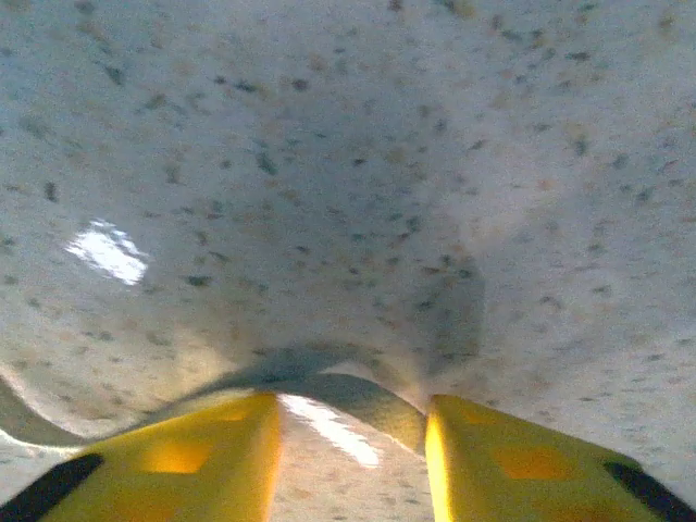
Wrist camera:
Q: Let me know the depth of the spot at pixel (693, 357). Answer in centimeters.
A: 9
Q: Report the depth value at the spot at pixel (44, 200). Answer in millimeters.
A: 72
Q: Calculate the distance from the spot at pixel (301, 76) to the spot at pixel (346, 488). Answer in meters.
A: 0.09
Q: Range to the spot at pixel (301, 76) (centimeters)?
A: 7
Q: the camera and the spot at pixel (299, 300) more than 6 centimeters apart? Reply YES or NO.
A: YES
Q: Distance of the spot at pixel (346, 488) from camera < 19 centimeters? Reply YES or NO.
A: YES
